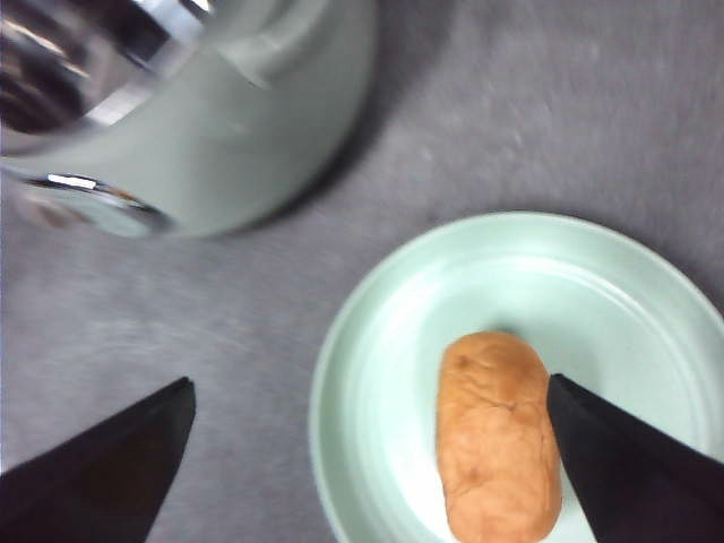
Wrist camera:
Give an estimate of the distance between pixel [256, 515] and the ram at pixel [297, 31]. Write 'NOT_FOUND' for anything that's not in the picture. NOT_FOUND
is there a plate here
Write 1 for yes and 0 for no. 1
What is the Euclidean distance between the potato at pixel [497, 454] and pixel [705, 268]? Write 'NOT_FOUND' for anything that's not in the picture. 5.3 inches
